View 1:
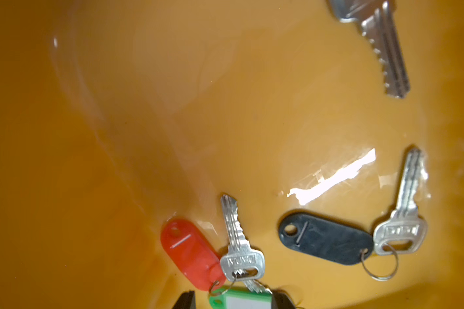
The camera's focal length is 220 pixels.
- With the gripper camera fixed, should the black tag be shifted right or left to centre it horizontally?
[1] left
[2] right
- [1]
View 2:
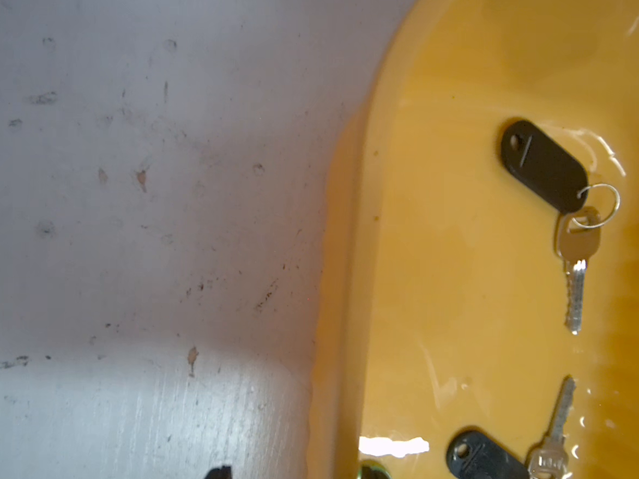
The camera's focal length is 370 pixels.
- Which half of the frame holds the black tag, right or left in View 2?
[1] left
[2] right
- [2]
